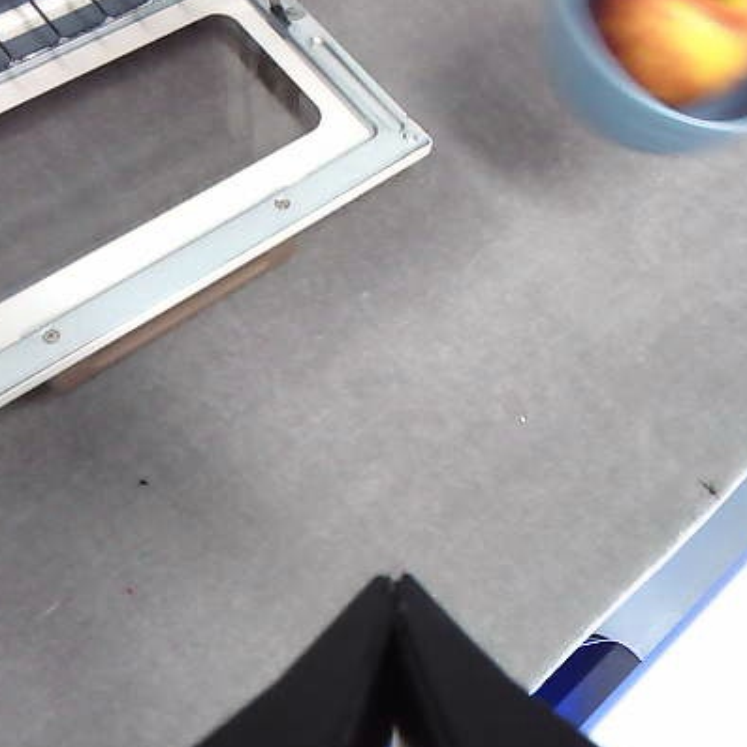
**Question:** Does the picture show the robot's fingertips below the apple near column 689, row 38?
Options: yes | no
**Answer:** yes

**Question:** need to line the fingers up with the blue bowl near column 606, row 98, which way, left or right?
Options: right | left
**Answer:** right

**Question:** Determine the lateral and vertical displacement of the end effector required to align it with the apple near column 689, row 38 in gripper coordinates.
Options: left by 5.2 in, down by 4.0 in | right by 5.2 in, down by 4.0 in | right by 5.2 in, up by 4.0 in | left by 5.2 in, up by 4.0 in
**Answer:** right by 5.2 in, up by 4.0 in

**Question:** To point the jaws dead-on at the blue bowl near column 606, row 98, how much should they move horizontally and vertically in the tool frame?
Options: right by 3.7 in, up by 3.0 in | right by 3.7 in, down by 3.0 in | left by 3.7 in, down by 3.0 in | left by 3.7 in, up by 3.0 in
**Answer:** right by 3.7 in, up by 3.0 in

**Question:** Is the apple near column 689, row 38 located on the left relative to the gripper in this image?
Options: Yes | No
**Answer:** No

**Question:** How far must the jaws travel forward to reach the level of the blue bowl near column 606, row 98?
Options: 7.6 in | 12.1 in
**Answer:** 12.1 in

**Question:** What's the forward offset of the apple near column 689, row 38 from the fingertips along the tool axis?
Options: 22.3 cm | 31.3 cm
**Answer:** 31.3 cm

